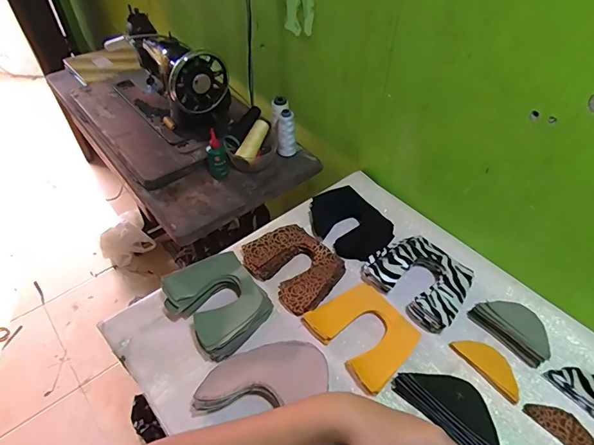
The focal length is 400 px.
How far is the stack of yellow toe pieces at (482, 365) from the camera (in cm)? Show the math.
Edges: (453, 341), (518, 401)
Actual size ≈ 13.3 cm
Size in pixels = √((518 − 453)² + (401 − 341)²) = 88 px
Depth = focal length × actual size / size in pixels = 400 × 13.3 / 88 = 60.5 cm
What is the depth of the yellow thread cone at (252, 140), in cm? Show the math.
Edges: (267, 121), (243, 159)
Actual size ≈ 10.3 cm
Size in pixels = √((267 − 243)² + (159 − 121)²) = 45 px
Depth = focal length × actual size / size in pixels = 400 × 10.3 / 45 = 91.6 cm
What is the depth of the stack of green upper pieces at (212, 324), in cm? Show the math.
Edges: (170, 273), (234, 353)
Actual size ≈ 16.8 cm
Size in pixels = √((234 − 170)² + (353 − 273)²) = 102 px
Depth = focal length × actual size / size in pixels = 400 × 16.8 / 102 = 65.9 cm
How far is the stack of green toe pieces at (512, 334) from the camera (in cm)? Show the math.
Edges: (478, 303), (549, 359)
Actual size ≈ 14.2 cm
Size in pixels = √((549 − 478)² + (359 − 303)²) = 90 px
Depth = focal length × actual size / size in pixels = 400 × 14.2 / 90 = 63.1 cm
